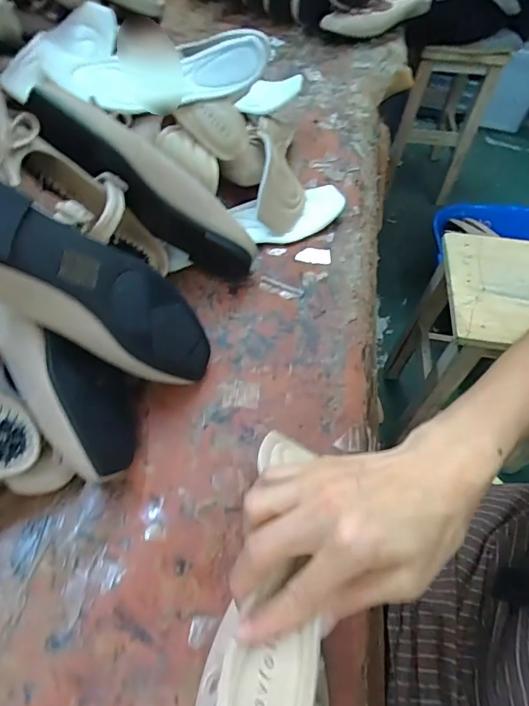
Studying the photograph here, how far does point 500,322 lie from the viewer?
749 mm

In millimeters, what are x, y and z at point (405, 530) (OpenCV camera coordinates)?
(71, 89, 231)

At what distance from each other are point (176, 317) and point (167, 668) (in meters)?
0.260

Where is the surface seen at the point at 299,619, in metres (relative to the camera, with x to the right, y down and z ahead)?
(0.018, 0.139, 0.241)

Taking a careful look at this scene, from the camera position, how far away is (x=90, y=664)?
12.21 inches

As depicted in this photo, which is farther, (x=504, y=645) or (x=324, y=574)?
(x=504, y=645)

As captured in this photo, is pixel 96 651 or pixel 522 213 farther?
pixel 522 213

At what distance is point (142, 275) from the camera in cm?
36.9

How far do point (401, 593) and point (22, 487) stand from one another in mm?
283

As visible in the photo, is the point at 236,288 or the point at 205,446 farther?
the point at 236,288

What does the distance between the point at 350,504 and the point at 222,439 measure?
7.36 inches

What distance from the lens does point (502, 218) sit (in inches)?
55.61

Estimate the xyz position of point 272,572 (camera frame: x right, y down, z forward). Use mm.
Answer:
(5, 118, 249)

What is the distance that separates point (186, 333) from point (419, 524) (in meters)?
0.251

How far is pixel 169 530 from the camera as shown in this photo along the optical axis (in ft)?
1.183

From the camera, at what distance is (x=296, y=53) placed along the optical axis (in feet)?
2.496

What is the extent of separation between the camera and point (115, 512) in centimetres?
36.6

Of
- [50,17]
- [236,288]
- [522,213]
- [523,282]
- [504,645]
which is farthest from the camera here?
[522,213]

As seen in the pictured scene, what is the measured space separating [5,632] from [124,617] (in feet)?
0.266

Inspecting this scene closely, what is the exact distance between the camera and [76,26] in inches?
23.08

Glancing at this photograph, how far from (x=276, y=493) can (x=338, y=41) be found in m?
0.799

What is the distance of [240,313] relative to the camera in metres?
0.480

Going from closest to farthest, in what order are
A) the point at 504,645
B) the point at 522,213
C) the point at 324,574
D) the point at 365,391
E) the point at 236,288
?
the point at 324,574, the point at 504,645, the point at 365,391, the point at 236,288, the point at 522,213
